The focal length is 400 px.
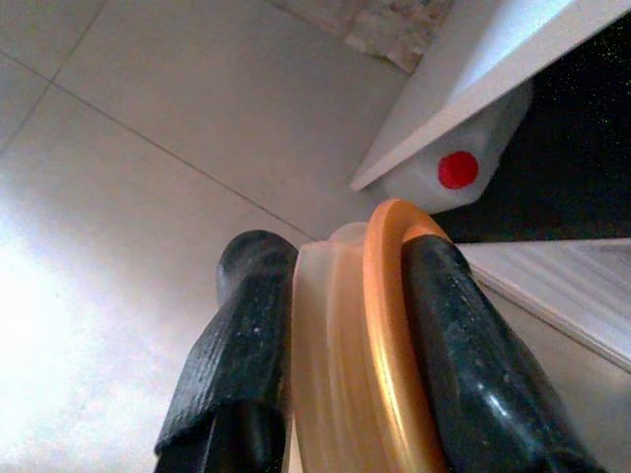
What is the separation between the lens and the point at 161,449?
0.184 feet

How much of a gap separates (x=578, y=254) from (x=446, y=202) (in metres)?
0.290

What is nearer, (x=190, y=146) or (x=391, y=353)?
(x=391, y=353)

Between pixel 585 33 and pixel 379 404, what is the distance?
185 millimetres

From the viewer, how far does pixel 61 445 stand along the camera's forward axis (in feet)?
2.043

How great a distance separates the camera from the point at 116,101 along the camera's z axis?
653 mm

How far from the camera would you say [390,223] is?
3.74 inches

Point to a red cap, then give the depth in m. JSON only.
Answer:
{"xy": [455, 170], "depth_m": 0.465}

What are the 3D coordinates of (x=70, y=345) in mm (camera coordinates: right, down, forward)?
(-390, 169, 625)

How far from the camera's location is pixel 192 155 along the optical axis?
0.666 metres

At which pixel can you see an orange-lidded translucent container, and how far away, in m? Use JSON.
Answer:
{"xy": [350, 336], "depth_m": 0.075}

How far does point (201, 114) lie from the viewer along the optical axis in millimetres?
671

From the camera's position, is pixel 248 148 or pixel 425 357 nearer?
pixel 425 357

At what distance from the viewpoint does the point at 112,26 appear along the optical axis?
65.7cm

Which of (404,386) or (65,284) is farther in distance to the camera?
(65,284)

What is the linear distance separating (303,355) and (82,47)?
76.5cm

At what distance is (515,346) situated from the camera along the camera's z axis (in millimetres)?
61

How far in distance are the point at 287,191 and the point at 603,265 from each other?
53.1 centimetres

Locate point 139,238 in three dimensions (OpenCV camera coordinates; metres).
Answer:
(-0.289, 0.003, 0.643)
